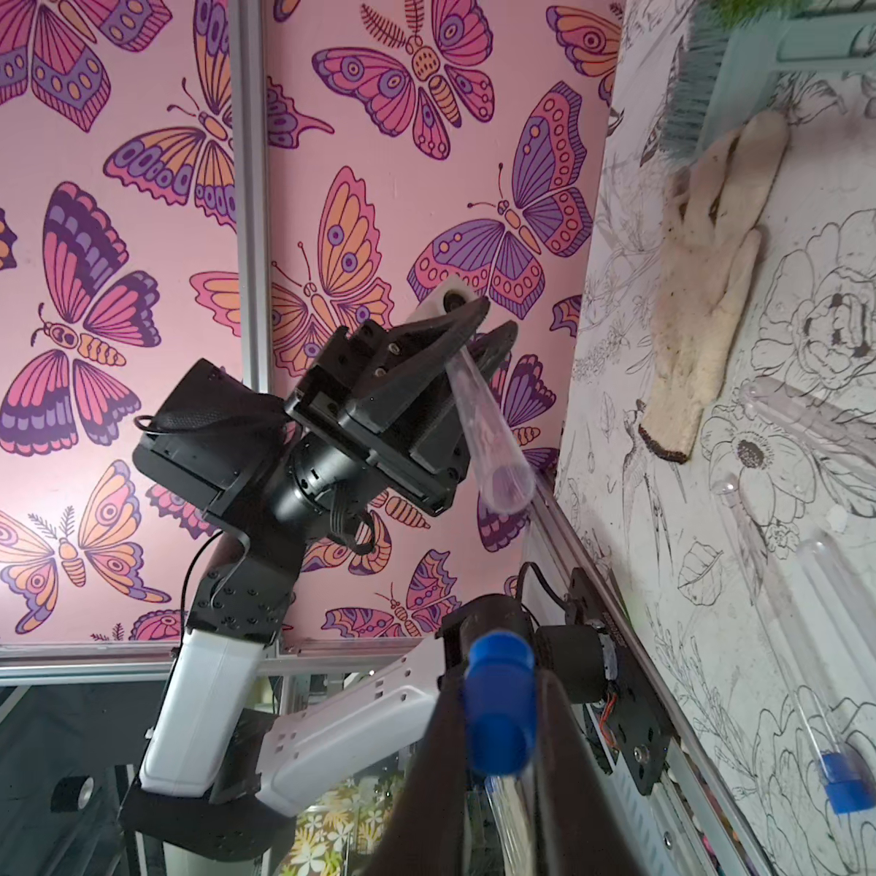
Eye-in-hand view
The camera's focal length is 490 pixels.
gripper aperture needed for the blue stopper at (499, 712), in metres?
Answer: 0.012 m.
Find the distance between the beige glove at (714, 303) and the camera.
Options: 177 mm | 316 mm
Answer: 316 mm
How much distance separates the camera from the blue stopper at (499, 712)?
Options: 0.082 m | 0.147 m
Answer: 0.082 m
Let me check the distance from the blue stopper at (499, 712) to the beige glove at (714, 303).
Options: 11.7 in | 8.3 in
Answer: 11.7 in
